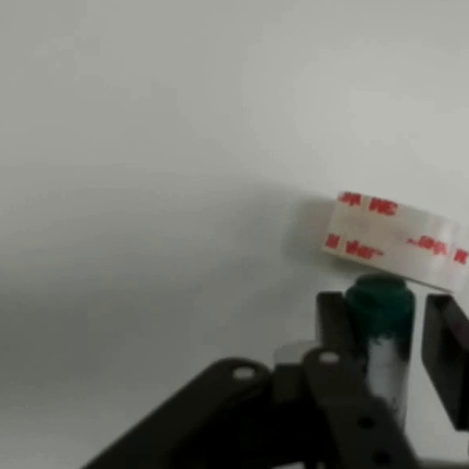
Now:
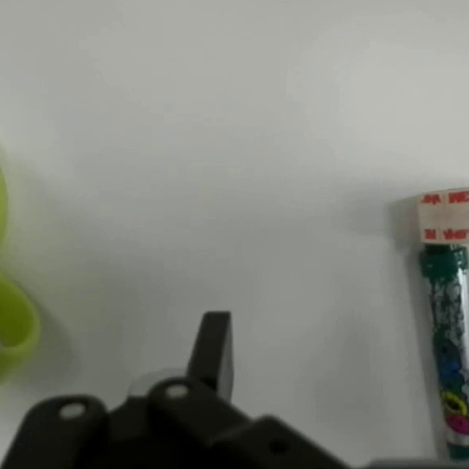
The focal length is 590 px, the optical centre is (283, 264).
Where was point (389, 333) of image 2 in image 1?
hidden
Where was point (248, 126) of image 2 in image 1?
[123, 101]
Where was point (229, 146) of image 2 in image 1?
[96, 124]
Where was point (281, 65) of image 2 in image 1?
[172, 23]
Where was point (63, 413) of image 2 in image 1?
on the gripper
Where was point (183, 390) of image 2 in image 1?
on the gripper
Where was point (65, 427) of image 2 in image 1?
on the gripper
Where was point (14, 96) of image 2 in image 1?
out of view
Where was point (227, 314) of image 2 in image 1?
on the gripper
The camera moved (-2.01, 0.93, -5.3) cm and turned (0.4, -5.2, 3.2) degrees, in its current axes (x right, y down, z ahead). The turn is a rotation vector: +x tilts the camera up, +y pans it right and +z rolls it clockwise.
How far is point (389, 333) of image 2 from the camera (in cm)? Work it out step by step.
Match in image 1: hidden, so can't triangulate
Depth ≈ 25.0 cm
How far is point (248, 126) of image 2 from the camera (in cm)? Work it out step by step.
Match in image 1: (123, 101)
Lens distortion: small
Corrected for the turn = (123, 101) rotated by (-0.4, 5.2, -3.2) degrees = (171, 116)
Shift in x = 171 − 248 = -77 px
Pixels from centre = 171 − 283 = -112 px
Depth = (focal length × move right − pixels from centre × move ahead) ÷ shift = (590 × (-2.01) − (-112) × (-5.3)) ÷ (-77) = (-1185.9 − 593.6) ÷ (-77) = -1779.5 ÷ (-77) = 23.1 cm
